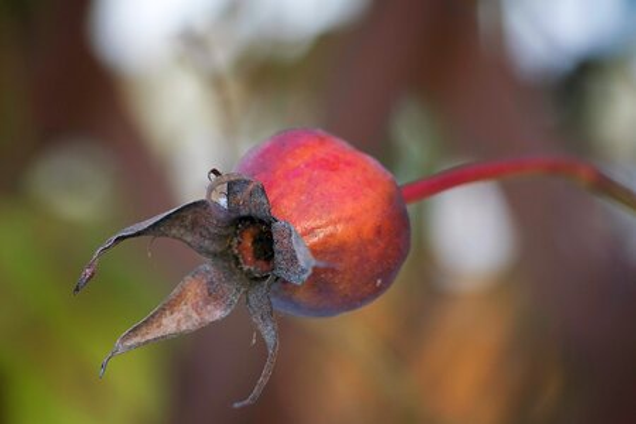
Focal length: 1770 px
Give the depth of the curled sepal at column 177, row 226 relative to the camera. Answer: Close to 5.4 inches.
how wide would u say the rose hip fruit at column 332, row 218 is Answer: 0.6 inches
